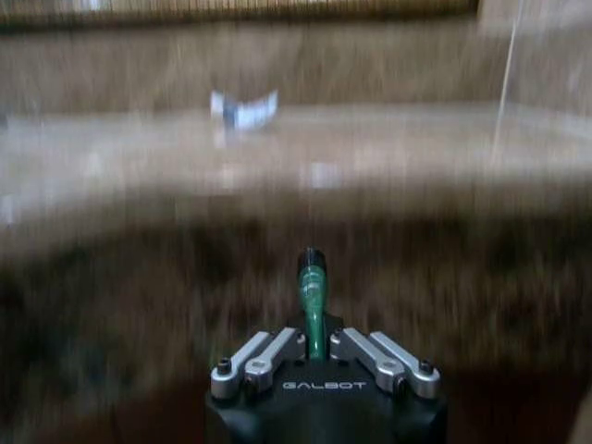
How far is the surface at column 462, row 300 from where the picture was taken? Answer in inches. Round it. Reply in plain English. The z-distance from the camera to the surface at column 462, row 300 is 14 in.
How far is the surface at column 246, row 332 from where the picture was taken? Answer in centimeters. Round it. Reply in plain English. The depth of the surface at column 246, row 332 is 38 cm.
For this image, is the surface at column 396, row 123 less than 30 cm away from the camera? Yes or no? No.
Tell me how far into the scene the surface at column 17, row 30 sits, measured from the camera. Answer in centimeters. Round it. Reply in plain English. The surface at column 17, row 30 sits 62 cm from the camera.
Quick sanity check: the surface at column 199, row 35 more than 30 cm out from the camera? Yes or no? Yes.
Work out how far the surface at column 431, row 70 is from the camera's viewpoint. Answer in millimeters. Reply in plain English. The range from the camera to the surface at column 431, row 70 is 622 mm.
